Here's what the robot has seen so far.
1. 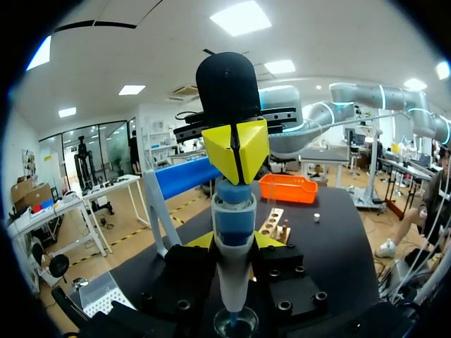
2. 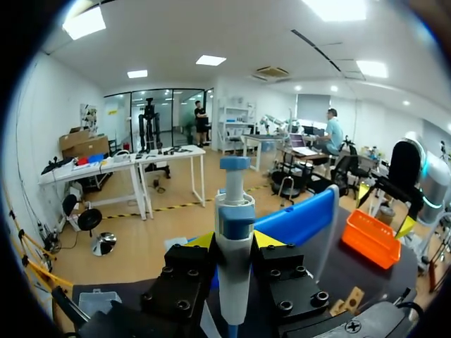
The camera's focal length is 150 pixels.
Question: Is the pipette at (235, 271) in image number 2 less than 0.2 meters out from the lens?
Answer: Yes

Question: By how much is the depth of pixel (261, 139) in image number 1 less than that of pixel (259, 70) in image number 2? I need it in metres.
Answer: 3.22 meters

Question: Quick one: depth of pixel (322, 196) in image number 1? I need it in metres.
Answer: 0.68 meters

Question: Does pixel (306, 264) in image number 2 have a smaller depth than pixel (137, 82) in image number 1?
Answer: Yes

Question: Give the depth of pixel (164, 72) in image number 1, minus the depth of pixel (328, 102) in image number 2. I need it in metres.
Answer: -1.91 meters

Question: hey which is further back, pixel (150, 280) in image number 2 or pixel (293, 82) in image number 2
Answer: Pixel (293, 82) in image number 2

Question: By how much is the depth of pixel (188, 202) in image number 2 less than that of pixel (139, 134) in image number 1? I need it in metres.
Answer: 2.12 meters

